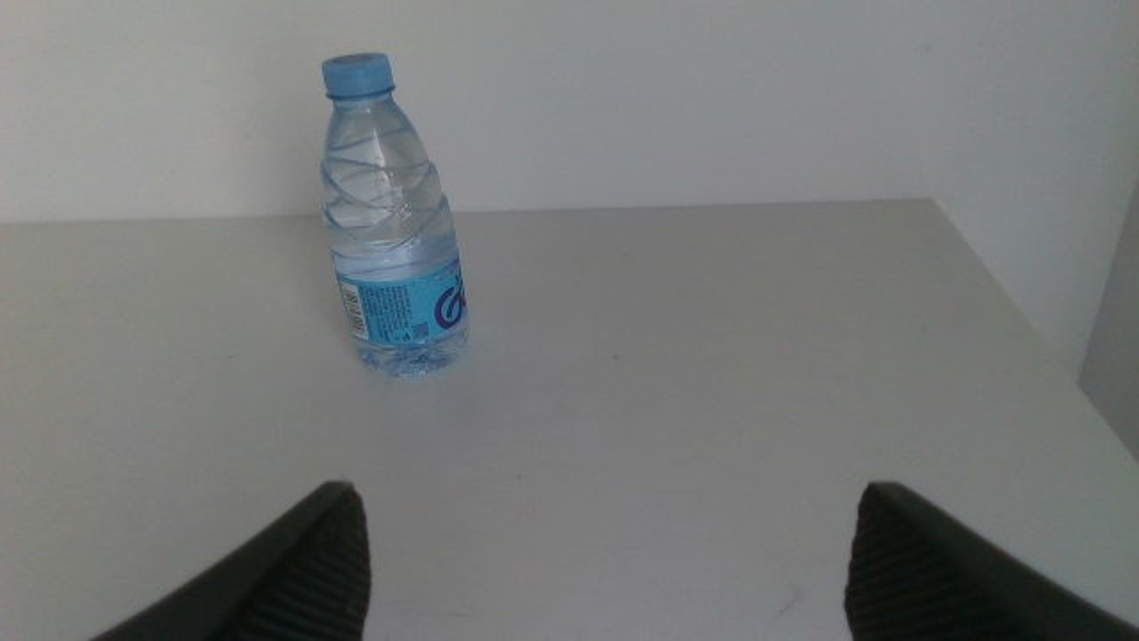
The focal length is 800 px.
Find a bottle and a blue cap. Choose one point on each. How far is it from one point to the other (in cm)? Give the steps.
Bottle: at (388, 225), depth ≈ 38.5 cm
Blue cap: at (358, 73), depth ≈ 36.4 cm
Offset in the image plane ≈ 6.6 cm
Depth offset = 38.5 - 36.4 = 2.1 cm
Straight-line distance = √(offset in the image plane² + depth offset²) = √(6.6² + 2.1²) = 6.9 cm
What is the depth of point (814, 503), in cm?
33.7
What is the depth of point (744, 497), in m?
0.342
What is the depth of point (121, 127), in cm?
63.9
